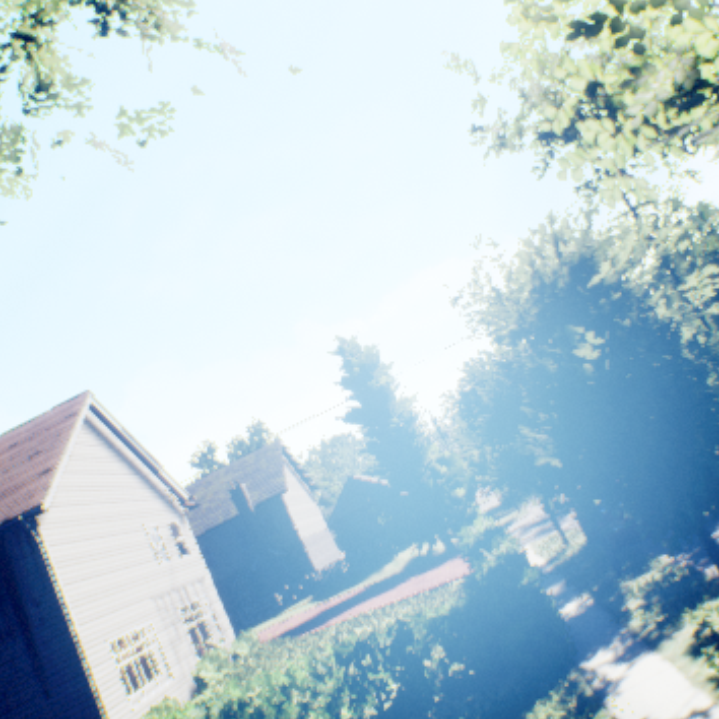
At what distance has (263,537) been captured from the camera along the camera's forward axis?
4486cm

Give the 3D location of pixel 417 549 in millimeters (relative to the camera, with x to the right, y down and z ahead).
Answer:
(3725, 12091, 41147)

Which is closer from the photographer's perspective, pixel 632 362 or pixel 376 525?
pixel 632 362

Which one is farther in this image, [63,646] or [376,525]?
[376,525]

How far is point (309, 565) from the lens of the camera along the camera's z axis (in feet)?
147

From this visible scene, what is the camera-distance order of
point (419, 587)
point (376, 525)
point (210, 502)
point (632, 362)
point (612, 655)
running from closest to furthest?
1. point (632, 362)
2. point (612, 655)
3. point (419, 587)
4. point (376, 525)
5. point (210, 502)

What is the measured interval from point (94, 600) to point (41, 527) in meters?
2.69

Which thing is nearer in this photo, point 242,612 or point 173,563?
point 173,563

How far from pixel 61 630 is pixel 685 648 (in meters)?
15.6

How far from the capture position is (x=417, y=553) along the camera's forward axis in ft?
132

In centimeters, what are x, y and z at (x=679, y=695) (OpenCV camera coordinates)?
(426, 448, 851)

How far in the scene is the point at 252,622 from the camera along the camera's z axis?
4154 centimetres

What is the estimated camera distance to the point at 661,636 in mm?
10680

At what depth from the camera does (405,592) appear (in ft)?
94.8

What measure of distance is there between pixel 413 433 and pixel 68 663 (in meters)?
24.4

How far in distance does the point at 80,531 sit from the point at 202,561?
8.29 meters

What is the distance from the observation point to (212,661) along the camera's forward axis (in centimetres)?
2292

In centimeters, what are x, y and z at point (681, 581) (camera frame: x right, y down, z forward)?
(644, 445, 1278)

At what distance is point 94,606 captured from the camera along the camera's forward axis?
19.1 m

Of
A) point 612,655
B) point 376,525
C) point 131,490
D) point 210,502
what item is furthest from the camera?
point 210,502

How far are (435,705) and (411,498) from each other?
2491 cm

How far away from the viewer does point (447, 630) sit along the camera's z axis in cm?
1278

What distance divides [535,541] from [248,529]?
24.0 metres
